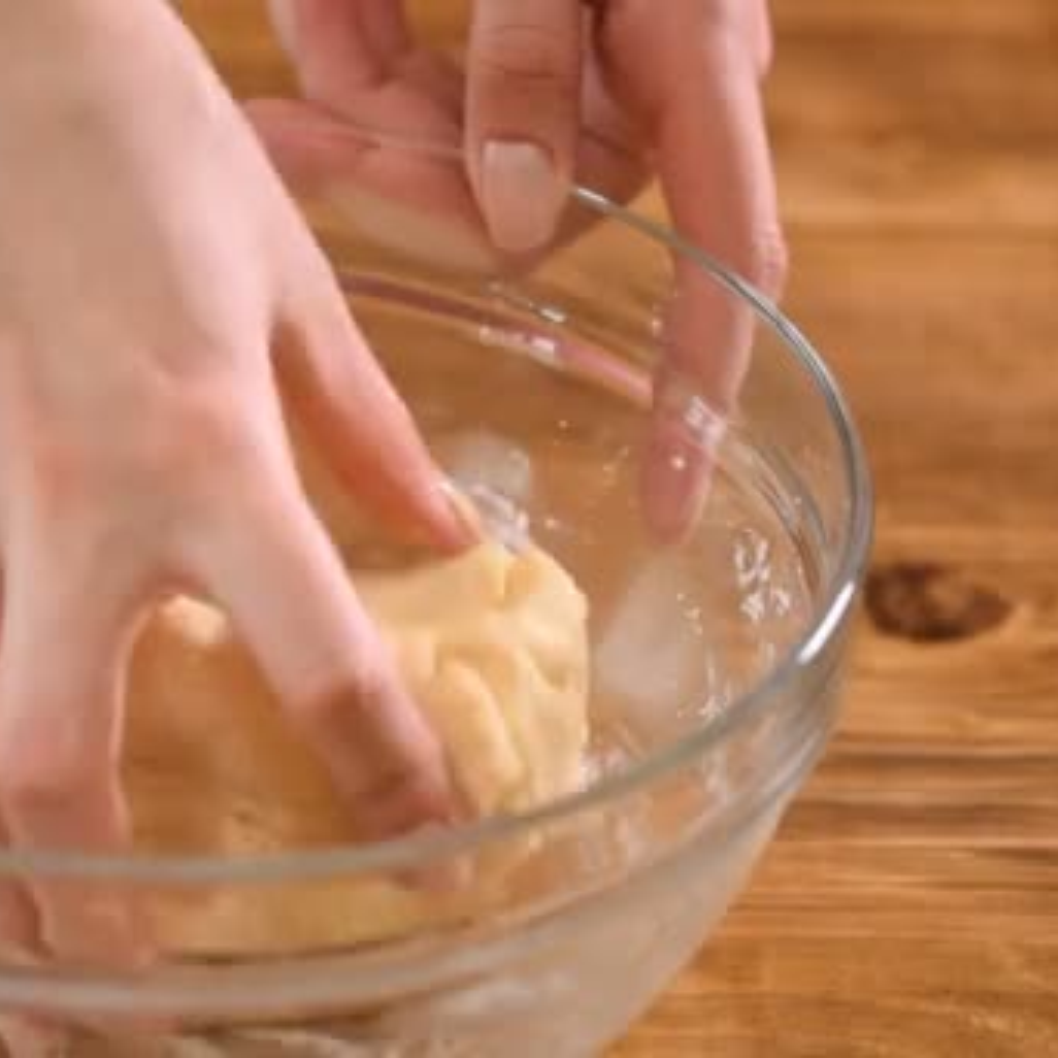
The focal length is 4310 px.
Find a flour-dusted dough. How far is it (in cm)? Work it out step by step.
Location: (276, 781)
Endpoints: (140, 842), (580, 638)
Apparent span = √((580 - 140)² + (842 - 638)²) = 485 px
Actual span ≈ 8.2 cm
Depth = focal length × actual span / apparent span = 4310 × 8.2 / 485 = 72.9 cm
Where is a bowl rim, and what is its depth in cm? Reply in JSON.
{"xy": [122, 870], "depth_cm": 63.8}
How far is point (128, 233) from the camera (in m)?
0.681
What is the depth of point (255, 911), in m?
0.658
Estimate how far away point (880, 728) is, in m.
0.859
